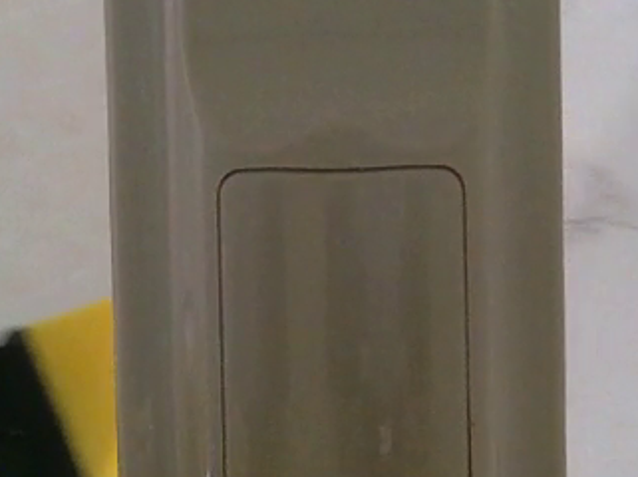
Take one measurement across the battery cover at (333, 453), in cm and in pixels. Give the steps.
Real size ~ 2.5 cm
Edges: (223, 455), (467, 451)
Size in pixels = sqrt((467 - 223)**2 + (455 - 451)**2) = 244 px
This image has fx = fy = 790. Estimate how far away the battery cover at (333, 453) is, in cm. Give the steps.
Distance from the camera = focal length * real size / size in pixels = 790 * 2.5 / 244 = 8.1 cm
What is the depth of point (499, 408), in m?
0.080
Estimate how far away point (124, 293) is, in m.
0.081
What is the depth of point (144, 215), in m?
0.080
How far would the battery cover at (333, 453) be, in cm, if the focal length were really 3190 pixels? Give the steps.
Distance from the camera = focal length * real size / size in pixels = 3190 * 2.5 / 244 = 32.7 cm
